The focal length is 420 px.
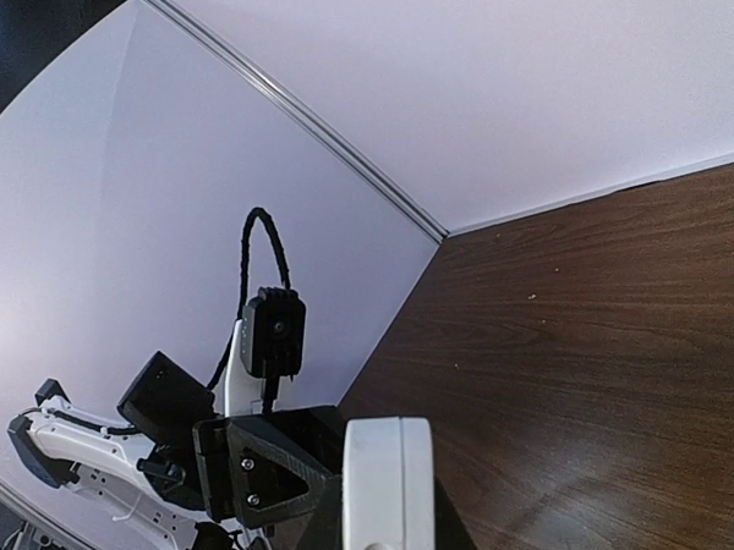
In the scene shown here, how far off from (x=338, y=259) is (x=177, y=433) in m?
0.62

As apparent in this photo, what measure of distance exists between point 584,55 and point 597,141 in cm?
12.9

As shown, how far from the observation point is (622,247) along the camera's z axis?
0.43m

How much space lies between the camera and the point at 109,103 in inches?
27.46

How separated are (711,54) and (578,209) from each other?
30.3 centimetres

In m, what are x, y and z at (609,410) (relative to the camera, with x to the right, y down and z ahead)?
(0.215, 0.121, 0.313)

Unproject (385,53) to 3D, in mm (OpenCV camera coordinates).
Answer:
(28, -352, 595)

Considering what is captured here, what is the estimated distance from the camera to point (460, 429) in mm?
463

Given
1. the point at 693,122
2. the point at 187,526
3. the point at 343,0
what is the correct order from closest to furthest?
the point at 693,122 < the point at 187,526 < the point at 343,0

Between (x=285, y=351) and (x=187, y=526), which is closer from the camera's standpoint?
(x=285, y=351)

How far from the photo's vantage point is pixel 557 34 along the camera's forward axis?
403 millimetres

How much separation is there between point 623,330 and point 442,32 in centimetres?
44.6

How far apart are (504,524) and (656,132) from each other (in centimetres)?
48.0

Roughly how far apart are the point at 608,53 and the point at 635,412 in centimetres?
39.0

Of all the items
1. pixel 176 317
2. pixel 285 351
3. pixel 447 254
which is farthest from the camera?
pixel 447 254

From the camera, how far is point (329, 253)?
0.86m

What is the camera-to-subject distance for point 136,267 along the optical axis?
704mm

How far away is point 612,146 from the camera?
0.47 meters

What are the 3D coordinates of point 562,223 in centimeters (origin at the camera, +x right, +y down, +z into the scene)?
(28.7, -7.7, 56.4)

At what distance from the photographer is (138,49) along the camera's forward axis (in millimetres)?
725

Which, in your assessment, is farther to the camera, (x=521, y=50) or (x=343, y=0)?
(x=343, y=0)

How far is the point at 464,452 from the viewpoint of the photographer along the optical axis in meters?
0.43
